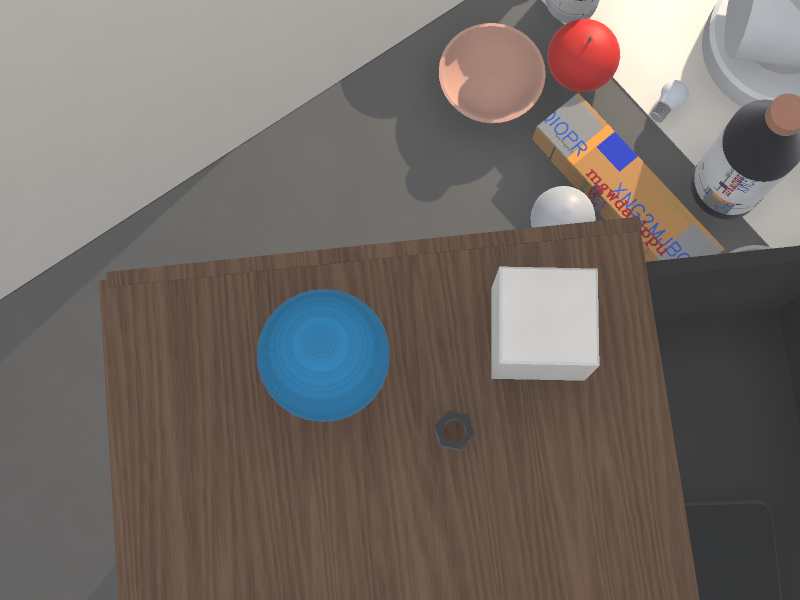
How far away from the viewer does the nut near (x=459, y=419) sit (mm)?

about 558 mm

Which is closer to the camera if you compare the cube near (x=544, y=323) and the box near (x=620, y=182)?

the cube

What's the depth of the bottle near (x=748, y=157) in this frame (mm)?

about 997 mm

